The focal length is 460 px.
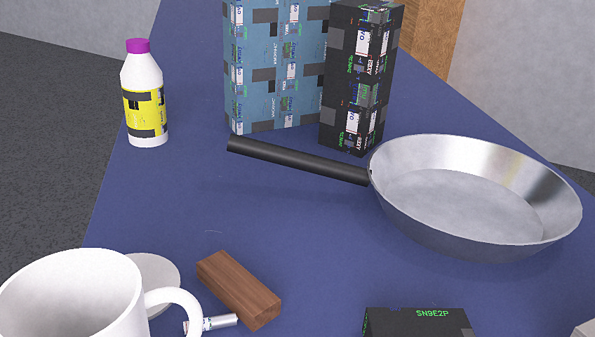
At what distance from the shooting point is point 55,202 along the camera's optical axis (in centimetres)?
205.6

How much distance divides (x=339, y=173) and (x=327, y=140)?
150mm

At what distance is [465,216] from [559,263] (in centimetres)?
10.7

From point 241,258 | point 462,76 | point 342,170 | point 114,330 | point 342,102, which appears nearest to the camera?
point 114,330

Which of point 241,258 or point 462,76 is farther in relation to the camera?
point 462,76

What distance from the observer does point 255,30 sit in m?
0.635

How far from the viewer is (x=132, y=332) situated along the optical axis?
10.83 inches

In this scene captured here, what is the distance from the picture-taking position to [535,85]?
8.313ft

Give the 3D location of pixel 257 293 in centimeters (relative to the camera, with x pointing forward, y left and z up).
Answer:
(40.2, 3.5, -10.8)

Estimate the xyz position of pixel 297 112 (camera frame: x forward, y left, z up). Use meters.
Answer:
(0.732, 0.001, 0.088)

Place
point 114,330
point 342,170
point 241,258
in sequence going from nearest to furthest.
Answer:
point 114,330 → point 241,258 → point 342,170

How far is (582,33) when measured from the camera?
233.7 centimetres

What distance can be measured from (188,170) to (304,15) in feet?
0.896

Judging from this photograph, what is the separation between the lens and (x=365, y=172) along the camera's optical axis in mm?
544

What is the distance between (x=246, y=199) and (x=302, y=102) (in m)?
0.230

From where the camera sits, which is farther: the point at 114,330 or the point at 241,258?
the point at 241,258

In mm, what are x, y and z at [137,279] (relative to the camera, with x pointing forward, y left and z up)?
(289, 100, -70)

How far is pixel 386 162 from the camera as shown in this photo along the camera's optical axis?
0.606m

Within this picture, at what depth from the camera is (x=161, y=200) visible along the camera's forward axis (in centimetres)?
54.6

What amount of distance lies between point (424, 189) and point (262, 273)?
25.5cm

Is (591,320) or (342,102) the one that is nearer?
(591,320)

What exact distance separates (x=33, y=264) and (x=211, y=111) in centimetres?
50.4

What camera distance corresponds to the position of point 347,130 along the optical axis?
2.155ft
